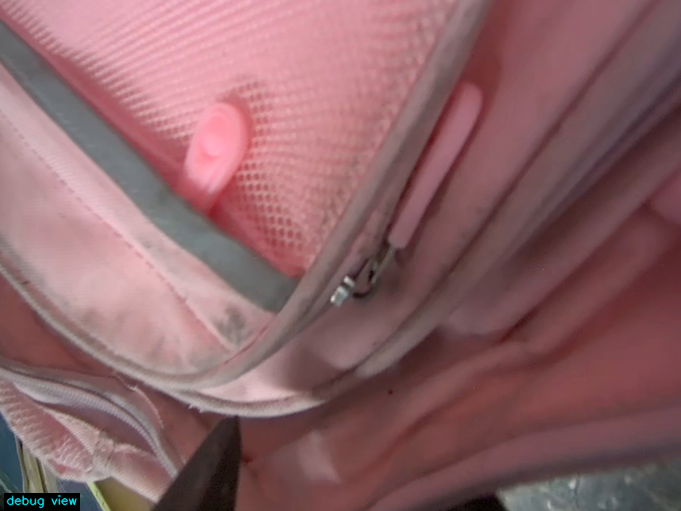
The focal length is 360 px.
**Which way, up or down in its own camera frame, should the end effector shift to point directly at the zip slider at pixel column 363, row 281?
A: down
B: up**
B

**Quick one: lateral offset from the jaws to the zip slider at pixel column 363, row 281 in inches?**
Right by 0.3 inches

